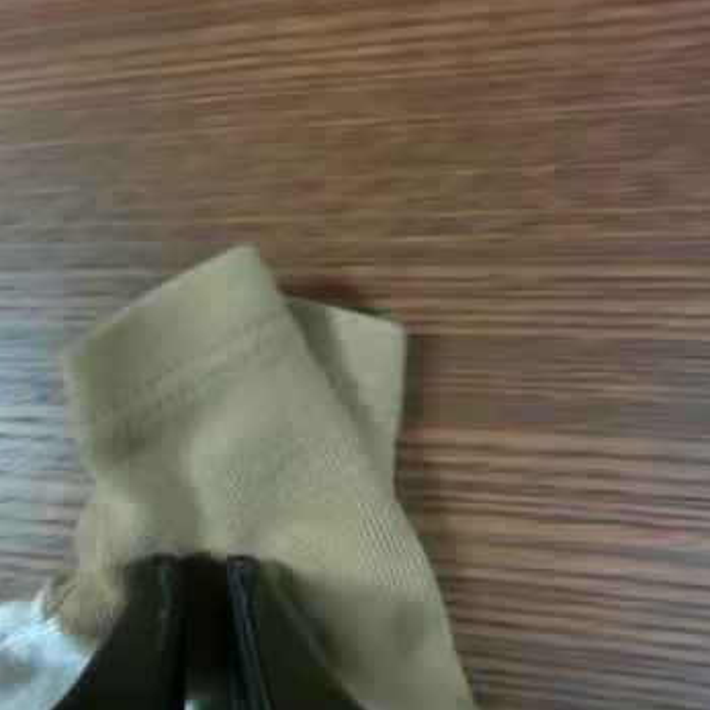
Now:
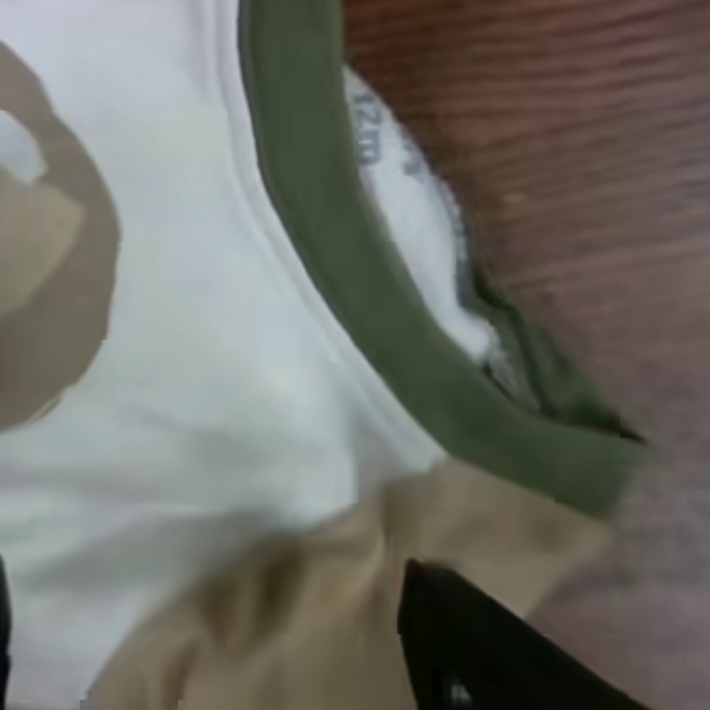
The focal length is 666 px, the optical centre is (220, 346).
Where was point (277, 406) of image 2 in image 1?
out of view
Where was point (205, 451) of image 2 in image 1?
out of view
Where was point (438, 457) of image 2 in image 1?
out of view
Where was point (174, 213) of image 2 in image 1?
out of view
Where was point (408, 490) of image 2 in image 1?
out of view
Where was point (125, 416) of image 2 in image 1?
out of view
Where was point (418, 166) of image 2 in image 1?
out of view
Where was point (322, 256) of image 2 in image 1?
out of view
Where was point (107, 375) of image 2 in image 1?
out of view
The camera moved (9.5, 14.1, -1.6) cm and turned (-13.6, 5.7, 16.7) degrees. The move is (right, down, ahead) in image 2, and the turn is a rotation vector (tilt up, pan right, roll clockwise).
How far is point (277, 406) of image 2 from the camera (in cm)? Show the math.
Same point in image 1: out of view, so can't triangulate
Depth ≈ 13.0 cm
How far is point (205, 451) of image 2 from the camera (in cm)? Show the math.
Same point in image 1: out of view, so can't triangulate
Depth ≈ 13.4 cm
